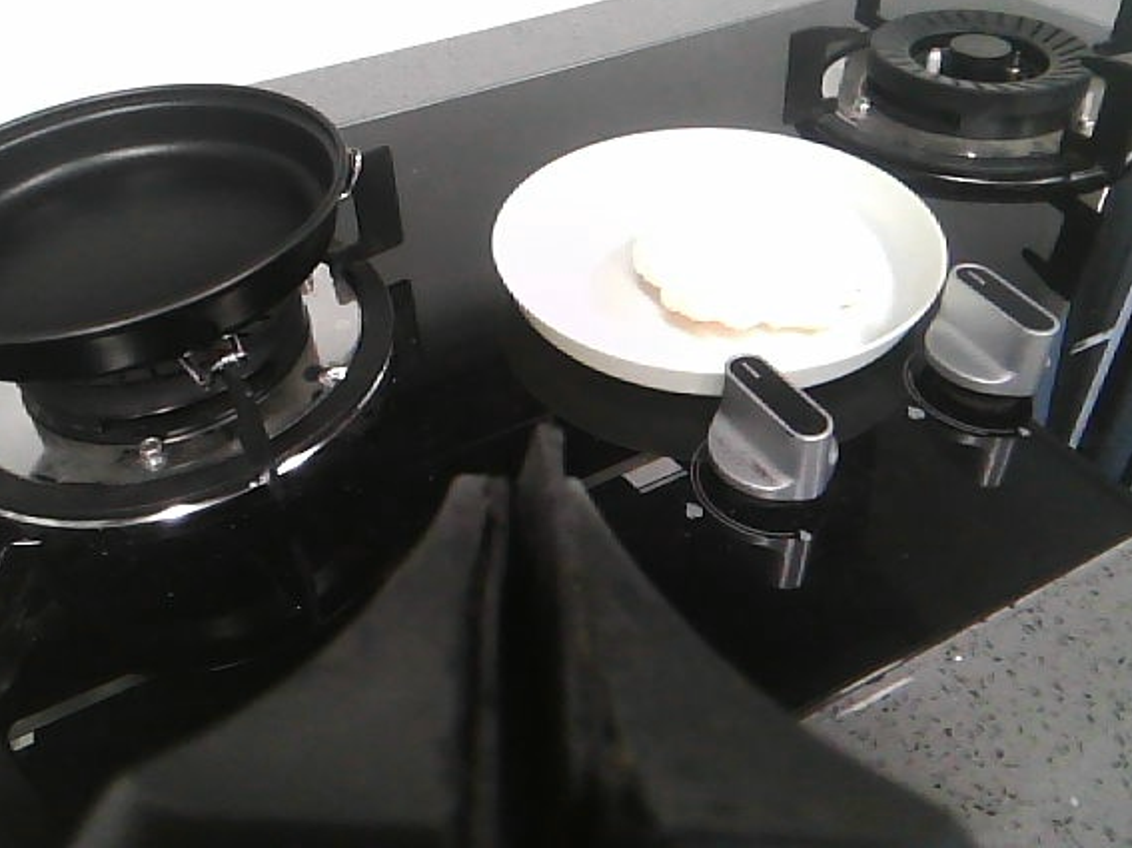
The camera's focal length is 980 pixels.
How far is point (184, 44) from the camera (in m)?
0.597
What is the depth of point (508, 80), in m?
0.613
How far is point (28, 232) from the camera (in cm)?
37.0
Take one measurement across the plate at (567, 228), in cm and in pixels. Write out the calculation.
Real size ≈ 17.6 cm
Edges: (496, 261), (945, 261)
Apparent size = 945 − 496 = 449 px
